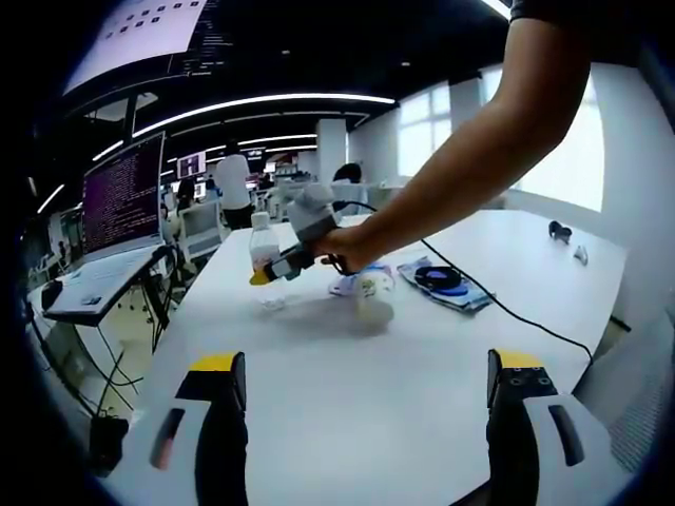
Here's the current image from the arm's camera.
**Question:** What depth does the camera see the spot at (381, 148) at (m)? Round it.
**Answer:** Somewhere near 5.24 meters.

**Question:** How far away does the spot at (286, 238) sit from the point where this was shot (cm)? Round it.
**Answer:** Approximately 82 centimeters.

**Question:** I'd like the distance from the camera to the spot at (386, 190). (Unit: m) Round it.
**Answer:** 3.23 meters or so.

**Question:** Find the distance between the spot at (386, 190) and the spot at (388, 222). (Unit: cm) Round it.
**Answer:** Close to 313 centimeters.

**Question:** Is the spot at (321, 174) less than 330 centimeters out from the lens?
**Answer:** Nope.

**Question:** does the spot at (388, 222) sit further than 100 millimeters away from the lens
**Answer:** Yep.

